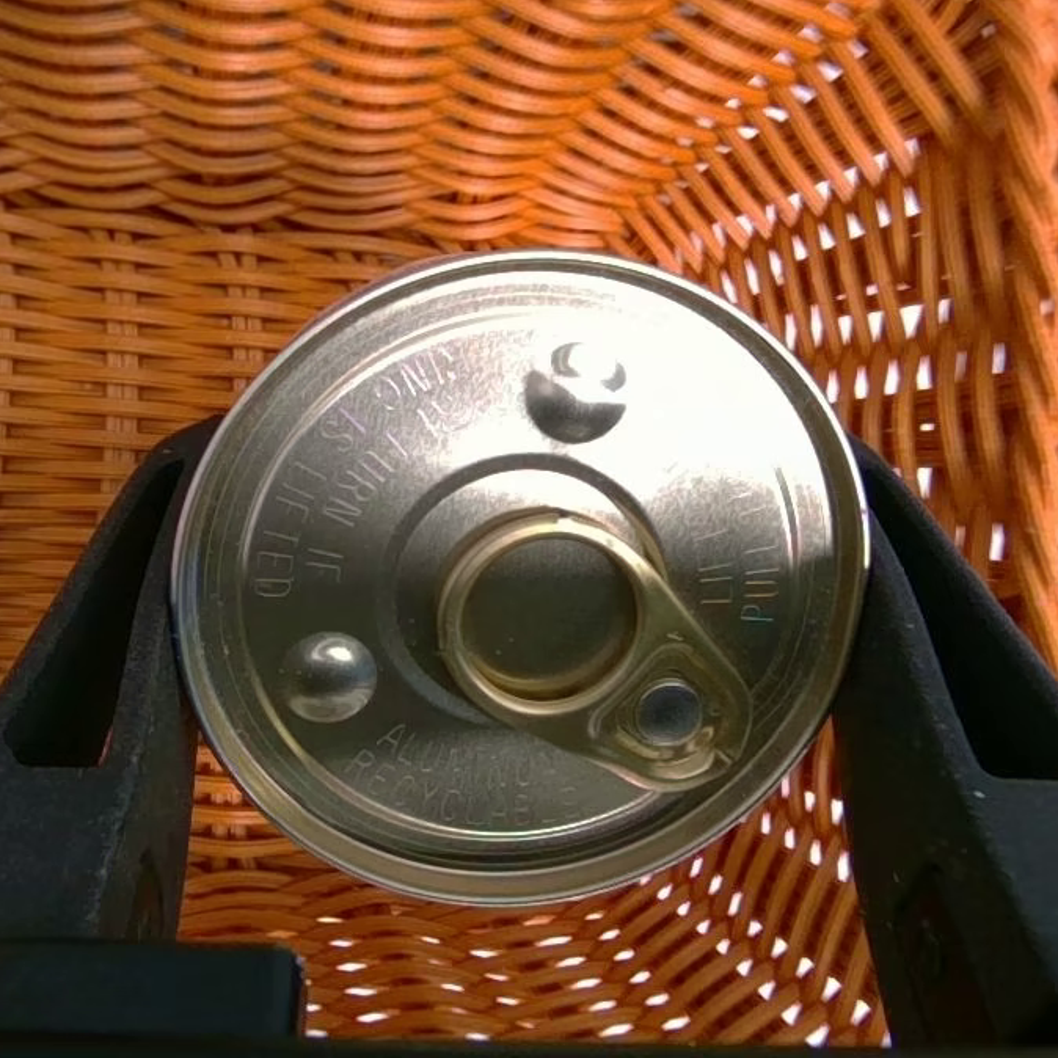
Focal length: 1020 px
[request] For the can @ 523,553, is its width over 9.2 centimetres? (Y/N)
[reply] N
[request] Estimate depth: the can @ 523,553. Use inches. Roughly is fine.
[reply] 4 inches
